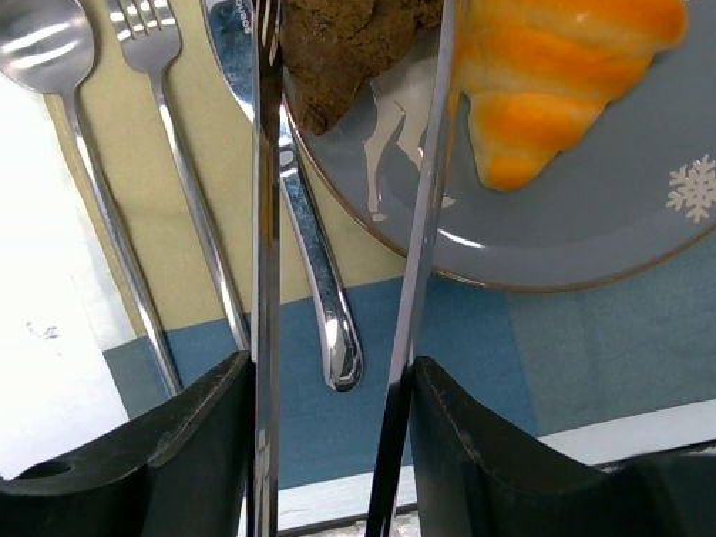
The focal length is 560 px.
### what depth is the orange-striped roll near (561, 39) at
(Unit: inches)
7.5

### Which one's further back, the spoon near (24, 39) or the spot at (53, 353)?
spot at (53, 353)

### Calculate the distance from the spot at (22, 74) to the spoon near (24, 39). (Unit: inches)
0.6

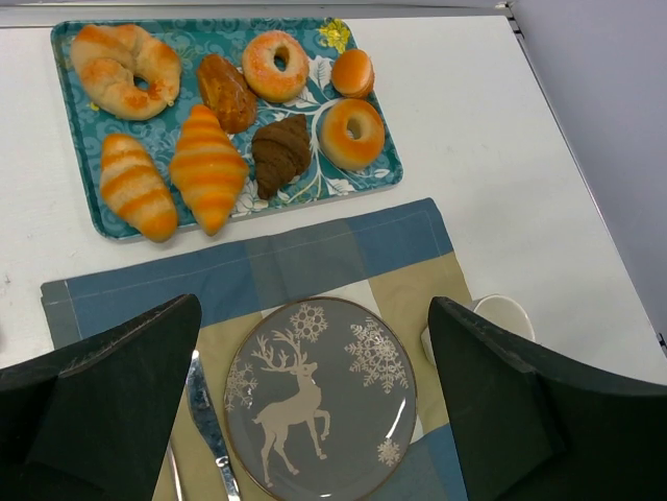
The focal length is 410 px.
### what depth is the spot at (127, 31) at
(Unit: inches)
17.4

### Which one's further back, the chocolate croissant near (282, 153) or the spot at (542, 436)?
chocolate croissant near (282, 153)

### Calculate the distance from the chocolate croissant near (282, 153) to the spot at (306, 219). (Unit: inches)
3.3

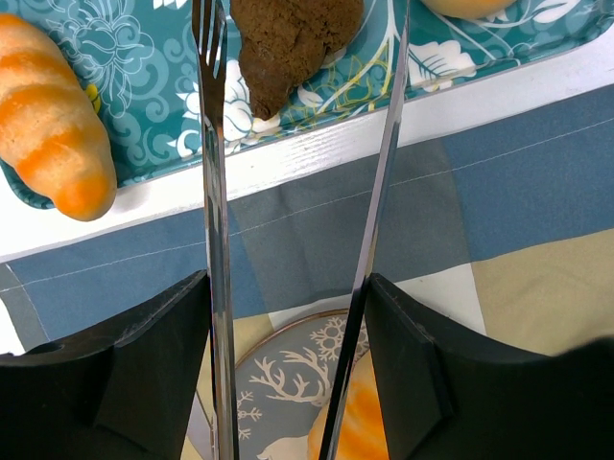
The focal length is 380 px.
### what depth is the dark brown bread near (289, 43) at
(Unit: inches)
7.3

### Which one's further back, the teal tray near (145, 144) or the striped roll near (53, 115)?
teal tray

### Calculate the distance from the dark brown bread near (289, 43) to the teal tray near (145, 144). (Unit: inches)
4.6

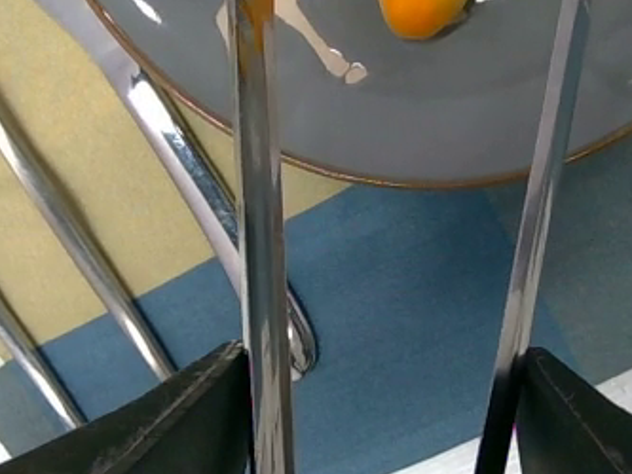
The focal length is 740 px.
### what depth is the spot at (530, 52) at
(Unit: inches)
8.0

### Which one's further back, the spot at (190, 218) or the spot at (589, 107)?
spot at (190, 218)

### Calculate the distance from the spot at (530, 52) to the spot at (287, 40). (Unit: inches)
2.7

